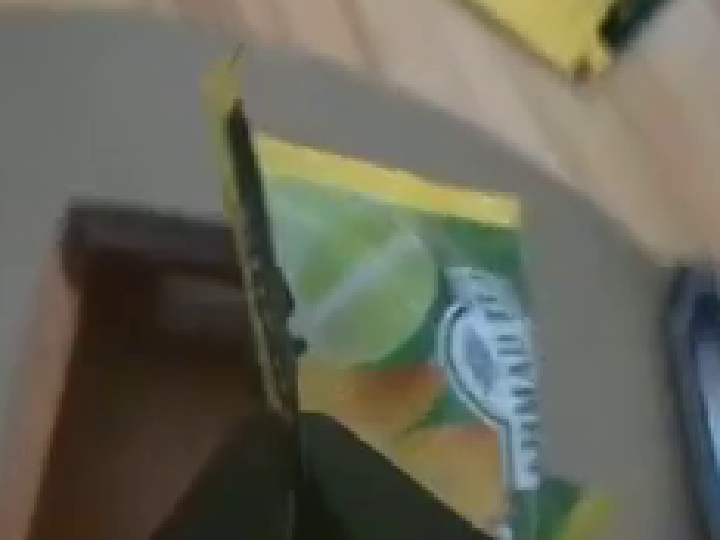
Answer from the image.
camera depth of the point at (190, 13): 246 mm
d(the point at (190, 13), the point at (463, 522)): 192 mm
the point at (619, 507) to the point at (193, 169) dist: 116 mm
